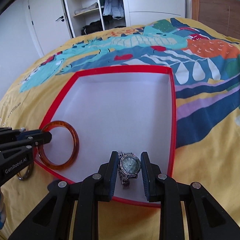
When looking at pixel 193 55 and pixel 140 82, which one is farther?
pixel 193 55

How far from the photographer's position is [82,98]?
23.0 centimetres

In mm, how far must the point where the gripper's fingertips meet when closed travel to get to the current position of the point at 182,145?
69

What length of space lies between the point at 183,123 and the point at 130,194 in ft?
0.395

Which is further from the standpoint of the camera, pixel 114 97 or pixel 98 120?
pixel 114 97

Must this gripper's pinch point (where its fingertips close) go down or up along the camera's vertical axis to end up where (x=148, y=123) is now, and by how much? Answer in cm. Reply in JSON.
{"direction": "up", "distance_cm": 3.9}

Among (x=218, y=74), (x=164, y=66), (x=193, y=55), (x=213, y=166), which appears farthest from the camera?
(x=193, y=55)

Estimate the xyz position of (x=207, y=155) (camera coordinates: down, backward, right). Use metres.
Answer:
(0.046, -0.110, 0.113)

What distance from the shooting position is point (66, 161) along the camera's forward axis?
15.3 cm

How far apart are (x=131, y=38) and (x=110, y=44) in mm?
122

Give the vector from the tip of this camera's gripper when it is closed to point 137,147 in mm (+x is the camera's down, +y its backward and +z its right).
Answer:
(-6, -21, 12)

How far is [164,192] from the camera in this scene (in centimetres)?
5.7

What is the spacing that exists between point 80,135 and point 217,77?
13.31 inches

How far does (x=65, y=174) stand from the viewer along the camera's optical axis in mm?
139

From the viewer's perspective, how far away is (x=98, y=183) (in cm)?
6.9

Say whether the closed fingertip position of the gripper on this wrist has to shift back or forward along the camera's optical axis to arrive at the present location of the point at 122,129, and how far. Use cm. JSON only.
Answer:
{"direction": "forward", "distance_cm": 4.4}

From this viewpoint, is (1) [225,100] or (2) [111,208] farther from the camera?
(1) [225,100]

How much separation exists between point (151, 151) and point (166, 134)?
0.103ft

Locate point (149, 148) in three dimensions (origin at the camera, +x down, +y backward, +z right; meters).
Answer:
(0.038, -0.143, 0.039)

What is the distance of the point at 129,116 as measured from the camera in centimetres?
18.0

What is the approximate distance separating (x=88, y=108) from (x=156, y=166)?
162mm

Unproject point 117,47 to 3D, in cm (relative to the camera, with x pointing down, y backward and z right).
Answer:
(-30.3, -40.4, -1.5)

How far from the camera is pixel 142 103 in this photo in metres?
0.190

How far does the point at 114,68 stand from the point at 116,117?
10.1 cm

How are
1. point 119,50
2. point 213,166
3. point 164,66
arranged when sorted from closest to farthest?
point 213,166 < point 164,66 < point 119,50

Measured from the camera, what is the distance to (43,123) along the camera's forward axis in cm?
17.0

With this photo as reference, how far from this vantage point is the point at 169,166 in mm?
104
